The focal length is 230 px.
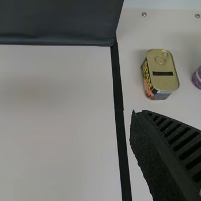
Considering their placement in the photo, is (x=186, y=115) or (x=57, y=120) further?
(x=186, y=115)

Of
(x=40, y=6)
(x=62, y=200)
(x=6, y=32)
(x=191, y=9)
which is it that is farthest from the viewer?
(x=191, y=9)

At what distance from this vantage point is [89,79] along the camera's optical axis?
50.3 cm

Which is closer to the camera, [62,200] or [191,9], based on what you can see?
[62,200]

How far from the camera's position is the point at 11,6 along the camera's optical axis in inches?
16.86

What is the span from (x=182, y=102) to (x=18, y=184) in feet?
1.215

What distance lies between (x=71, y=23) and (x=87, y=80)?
0.421 feet

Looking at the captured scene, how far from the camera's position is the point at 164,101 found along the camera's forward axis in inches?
19.82

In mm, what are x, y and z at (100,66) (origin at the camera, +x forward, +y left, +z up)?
(521, 1, 77)

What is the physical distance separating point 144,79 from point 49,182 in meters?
0.286

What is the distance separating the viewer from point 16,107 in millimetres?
450

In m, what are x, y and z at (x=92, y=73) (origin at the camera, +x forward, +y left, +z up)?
(0.510, 0.018, 0.061)

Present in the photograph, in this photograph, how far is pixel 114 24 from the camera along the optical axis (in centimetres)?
49.7

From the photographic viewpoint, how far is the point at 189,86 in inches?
20.86

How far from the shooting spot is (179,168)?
78 millimetres

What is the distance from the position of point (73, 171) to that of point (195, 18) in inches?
19.76

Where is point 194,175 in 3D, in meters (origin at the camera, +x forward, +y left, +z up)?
(0.077, -0.030, -0.024)

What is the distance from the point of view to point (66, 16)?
18.29 inches

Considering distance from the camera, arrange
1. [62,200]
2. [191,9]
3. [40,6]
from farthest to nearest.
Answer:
[191,9] > [40,6] > [62,200]

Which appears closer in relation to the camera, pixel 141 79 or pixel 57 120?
pixel 57 120

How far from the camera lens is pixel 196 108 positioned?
0.506 metres

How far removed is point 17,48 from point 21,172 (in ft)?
0.939

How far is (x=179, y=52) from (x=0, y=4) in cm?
41.6
